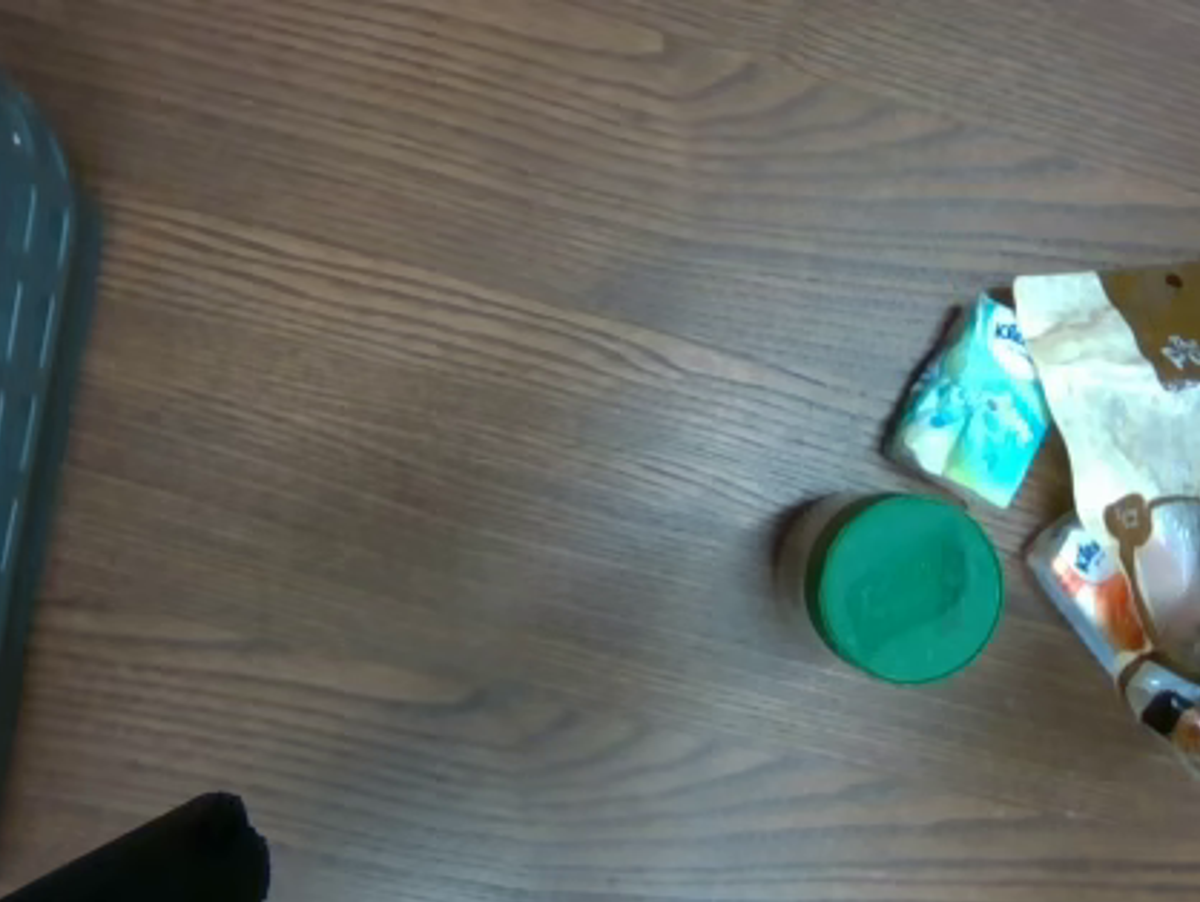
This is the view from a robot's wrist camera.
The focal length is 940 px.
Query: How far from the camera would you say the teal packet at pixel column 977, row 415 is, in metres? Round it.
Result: 0.37 metres from the camera.
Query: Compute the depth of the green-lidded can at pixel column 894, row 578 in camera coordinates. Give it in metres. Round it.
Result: Around 0.32 metres.
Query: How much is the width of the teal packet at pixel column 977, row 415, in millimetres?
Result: Just about 54 millimetres.
